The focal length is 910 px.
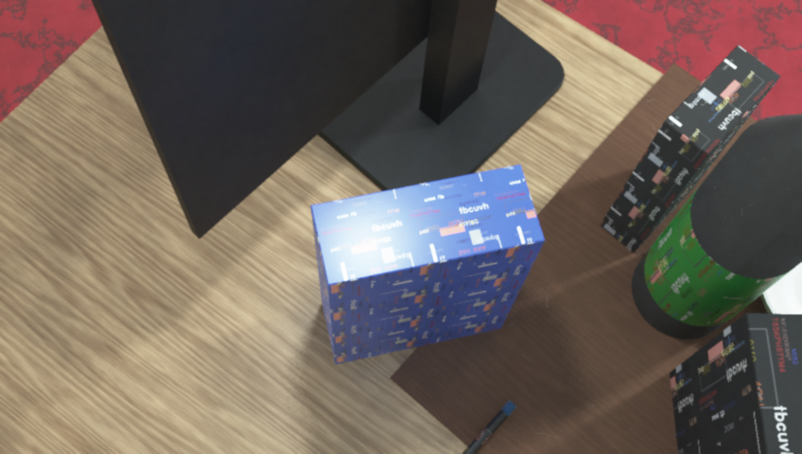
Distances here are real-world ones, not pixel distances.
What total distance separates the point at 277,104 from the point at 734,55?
337mm

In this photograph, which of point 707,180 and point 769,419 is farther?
point 707,180

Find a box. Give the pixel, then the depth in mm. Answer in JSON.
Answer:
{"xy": [688, 146], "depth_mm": 651}

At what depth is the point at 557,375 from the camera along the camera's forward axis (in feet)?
2.524

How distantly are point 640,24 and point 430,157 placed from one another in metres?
1.084

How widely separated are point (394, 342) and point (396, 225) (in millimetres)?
175

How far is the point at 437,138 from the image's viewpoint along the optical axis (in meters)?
0.845

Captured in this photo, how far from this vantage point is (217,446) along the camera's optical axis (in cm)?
73.7

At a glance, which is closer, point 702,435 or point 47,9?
point 702,435

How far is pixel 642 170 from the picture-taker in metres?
0.714

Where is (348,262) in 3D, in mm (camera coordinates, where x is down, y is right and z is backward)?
(23, -34, -586)

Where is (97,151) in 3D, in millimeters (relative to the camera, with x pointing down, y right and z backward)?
(-69, -278, -836)

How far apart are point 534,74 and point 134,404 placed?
1.547 ft

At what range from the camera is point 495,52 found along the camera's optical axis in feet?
2.902

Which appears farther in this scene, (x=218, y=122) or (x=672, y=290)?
(x=672, y=290)

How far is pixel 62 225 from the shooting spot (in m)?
0.806

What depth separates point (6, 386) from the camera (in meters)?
0.749

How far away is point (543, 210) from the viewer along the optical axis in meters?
0.829
